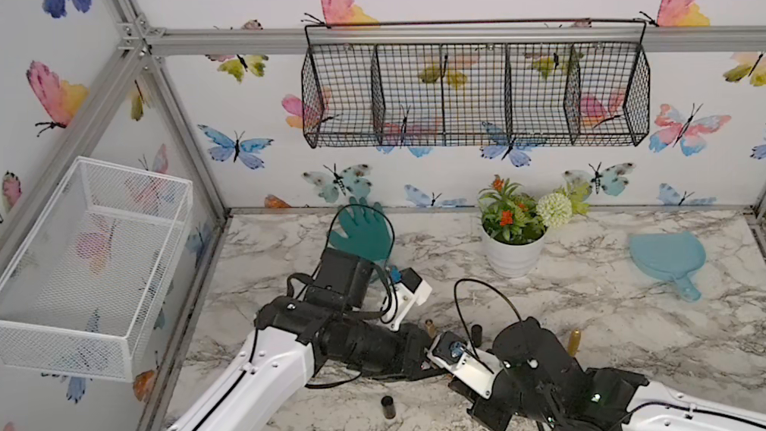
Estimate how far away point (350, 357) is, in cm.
67.9
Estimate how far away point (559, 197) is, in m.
1.012
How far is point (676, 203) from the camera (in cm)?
127.5
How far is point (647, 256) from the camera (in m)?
1.145
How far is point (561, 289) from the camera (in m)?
1.100
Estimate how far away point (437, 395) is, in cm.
96.4
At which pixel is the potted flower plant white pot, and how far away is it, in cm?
(515, 224), 100.5 cm
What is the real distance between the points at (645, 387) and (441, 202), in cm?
77.6
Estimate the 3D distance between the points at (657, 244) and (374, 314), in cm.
69.6
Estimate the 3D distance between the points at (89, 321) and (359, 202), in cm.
54.2
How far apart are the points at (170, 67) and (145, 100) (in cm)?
7.3
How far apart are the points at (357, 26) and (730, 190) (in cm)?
84.3
